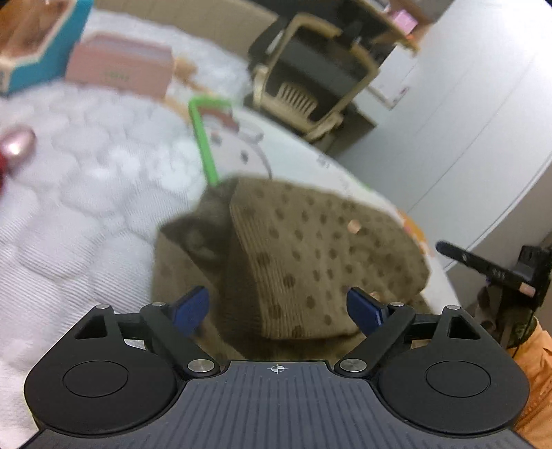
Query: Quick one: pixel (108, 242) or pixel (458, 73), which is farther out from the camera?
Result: pixel (458, 73)
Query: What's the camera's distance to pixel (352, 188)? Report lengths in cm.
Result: roughly 53.2 centimetres
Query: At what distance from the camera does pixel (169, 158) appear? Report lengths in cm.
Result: roughly 29.6 centimetres
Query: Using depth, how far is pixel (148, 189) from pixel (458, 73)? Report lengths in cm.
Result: roughly 166.3 centimetres
